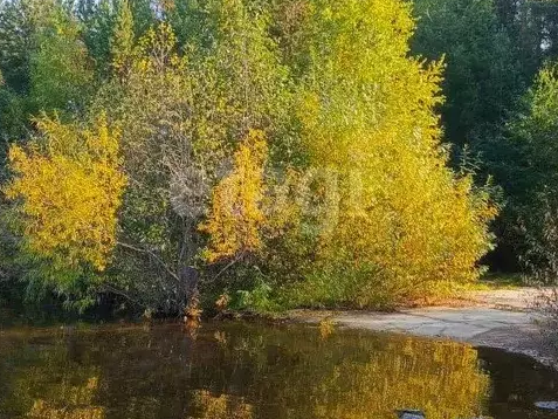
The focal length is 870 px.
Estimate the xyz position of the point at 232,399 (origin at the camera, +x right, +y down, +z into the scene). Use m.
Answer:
(-0.82, 3.31, 15.19)

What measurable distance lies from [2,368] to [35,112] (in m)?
25.9

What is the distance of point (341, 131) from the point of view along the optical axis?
26.0 m

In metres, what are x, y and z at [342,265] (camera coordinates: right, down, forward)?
(1.88, 1.65, 26.00)

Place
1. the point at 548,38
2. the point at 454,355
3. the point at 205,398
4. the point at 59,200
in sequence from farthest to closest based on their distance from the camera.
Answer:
the point at 548,38 → the point at 59,200 → the point at 454,355 → the point at 205,398

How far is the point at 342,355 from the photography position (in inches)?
786

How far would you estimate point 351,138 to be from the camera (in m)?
25.9

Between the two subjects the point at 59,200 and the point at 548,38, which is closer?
the point at 59,200

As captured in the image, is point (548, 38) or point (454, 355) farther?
point (548, 38)

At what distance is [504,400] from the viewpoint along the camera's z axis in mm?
15406

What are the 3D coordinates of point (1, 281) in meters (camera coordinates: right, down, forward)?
(-12.41, 3.21, 38.76)

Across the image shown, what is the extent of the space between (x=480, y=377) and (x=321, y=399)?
3.95 meters

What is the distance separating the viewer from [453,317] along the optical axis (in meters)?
25.5

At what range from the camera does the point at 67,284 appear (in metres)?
26.4

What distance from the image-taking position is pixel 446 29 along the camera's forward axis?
41191 mm

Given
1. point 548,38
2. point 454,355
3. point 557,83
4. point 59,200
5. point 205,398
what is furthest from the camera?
point 548,38

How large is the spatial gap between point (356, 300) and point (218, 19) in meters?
14.2

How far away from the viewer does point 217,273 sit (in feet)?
84.0

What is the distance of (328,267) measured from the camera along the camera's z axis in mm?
25890

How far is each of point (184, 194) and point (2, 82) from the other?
29179mm

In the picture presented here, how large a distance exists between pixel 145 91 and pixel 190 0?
43.2 feet

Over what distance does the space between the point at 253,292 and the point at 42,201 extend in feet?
21.6
